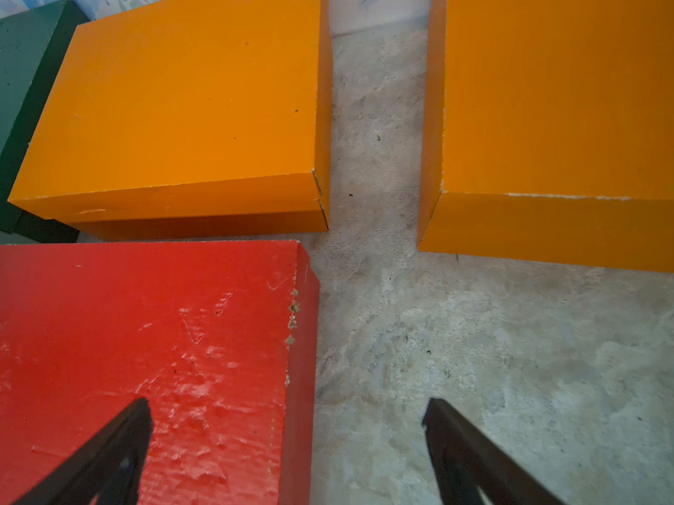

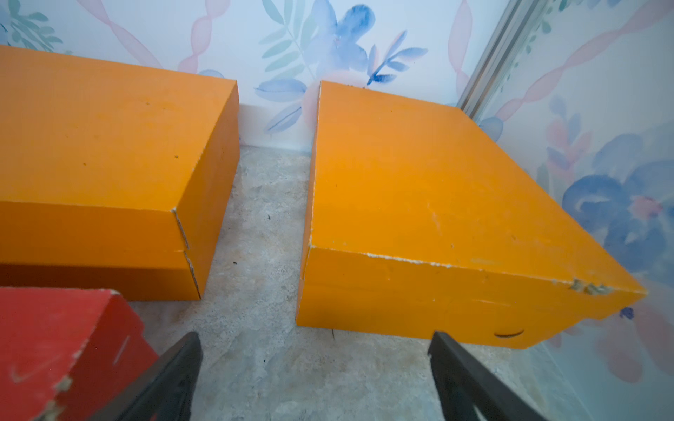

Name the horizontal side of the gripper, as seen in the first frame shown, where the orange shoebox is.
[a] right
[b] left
b

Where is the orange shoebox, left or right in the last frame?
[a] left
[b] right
a

